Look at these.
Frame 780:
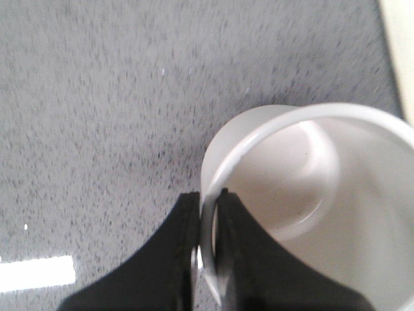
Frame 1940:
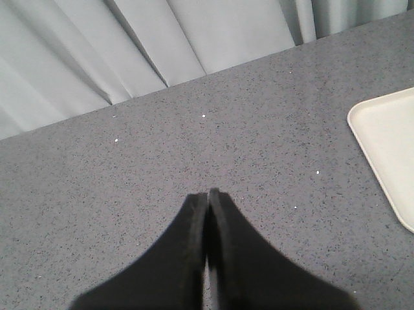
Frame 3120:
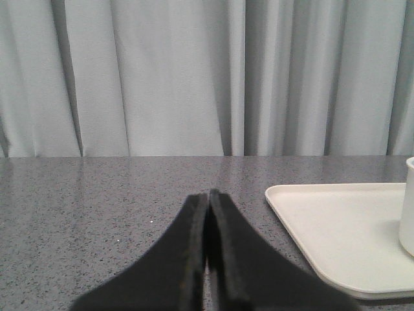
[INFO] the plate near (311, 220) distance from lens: 14.9 inches
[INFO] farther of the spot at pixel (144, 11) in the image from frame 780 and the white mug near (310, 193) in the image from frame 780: the spot at pixel (144, 11) in the image from frame 780
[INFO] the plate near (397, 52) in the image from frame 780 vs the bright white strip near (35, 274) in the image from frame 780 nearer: the plate
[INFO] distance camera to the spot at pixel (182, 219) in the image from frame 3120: 3.8 inches
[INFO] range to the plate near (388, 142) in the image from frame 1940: 17.4 inches
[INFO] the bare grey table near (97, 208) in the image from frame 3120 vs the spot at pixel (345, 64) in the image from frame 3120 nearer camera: the bare grey table near (97, 208) in the image from frame 3120
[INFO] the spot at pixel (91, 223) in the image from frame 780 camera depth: 11.2 inches
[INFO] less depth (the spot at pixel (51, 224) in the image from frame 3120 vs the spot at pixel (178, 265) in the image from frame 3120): the spot at pixel (178, 265) in the image from frame 3120
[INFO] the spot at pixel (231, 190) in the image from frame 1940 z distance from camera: 18.9 inches
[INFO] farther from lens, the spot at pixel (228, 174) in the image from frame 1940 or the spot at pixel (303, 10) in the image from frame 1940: the spot at pixel (303, 10) in the image from frame 1940
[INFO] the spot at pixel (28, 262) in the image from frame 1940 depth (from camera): 20.6 inches
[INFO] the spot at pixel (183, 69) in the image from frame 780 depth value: 11.0 inches
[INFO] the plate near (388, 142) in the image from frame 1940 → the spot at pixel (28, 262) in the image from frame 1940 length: 23.0 inches
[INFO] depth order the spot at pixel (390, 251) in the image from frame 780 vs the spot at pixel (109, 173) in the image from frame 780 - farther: the spot at pixel (109, 173) in the image from frame 780
